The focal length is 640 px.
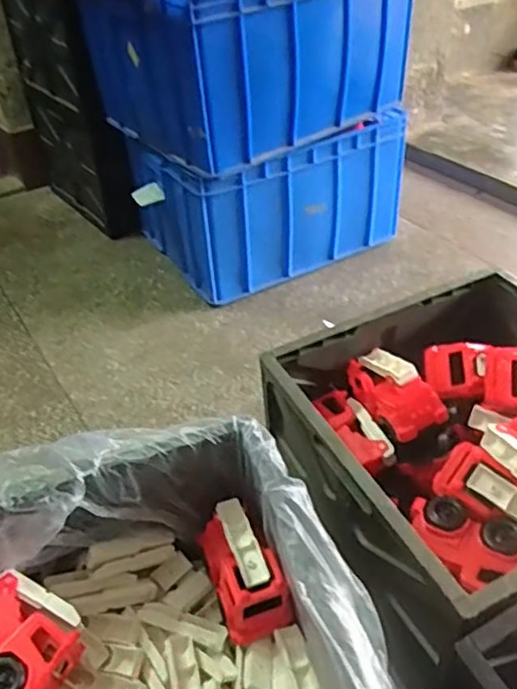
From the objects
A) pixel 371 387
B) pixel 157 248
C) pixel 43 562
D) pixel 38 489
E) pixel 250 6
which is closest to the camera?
pixel 38 489

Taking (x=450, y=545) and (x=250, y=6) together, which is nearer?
(x=450, y=545)

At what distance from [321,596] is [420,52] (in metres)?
2.054

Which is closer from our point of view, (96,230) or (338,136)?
(338,136)

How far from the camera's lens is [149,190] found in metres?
1.602

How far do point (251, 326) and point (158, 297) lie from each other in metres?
0.297

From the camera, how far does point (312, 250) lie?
1681mm

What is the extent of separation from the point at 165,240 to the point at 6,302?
0.460 m

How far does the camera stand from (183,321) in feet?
5.234

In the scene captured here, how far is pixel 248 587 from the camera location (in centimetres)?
78.2

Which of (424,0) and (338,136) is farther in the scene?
(424,0)

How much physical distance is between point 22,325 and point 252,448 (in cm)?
103.2

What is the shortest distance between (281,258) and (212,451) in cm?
89.4

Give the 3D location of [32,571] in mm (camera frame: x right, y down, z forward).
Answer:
(-292, 293, 841)

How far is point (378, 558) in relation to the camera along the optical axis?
0.809 meters

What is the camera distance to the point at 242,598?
2.534ft

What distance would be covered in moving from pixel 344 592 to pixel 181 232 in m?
1.147

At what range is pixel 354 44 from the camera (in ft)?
4.391

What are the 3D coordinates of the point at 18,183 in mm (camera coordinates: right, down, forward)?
(-843, -564, 2233)

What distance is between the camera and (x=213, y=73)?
1172 mm

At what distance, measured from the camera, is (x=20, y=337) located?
1586mm

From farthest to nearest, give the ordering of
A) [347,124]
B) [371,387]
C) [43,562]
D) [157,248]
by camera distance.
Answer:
1. [157,248]
2. [347,124]
3. [371,387]
4. [43,562]

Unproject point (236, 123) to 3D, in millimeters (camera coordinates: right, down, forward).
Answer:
(-44, -443, 1267)
